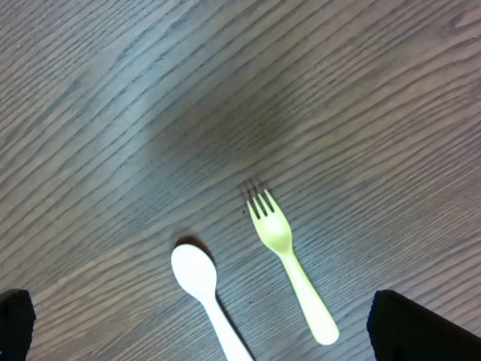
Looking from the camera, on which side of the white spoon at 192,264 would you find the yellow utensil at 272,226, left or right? right
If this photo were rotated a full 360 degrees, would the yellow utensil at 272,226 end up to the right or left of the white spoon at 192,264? right
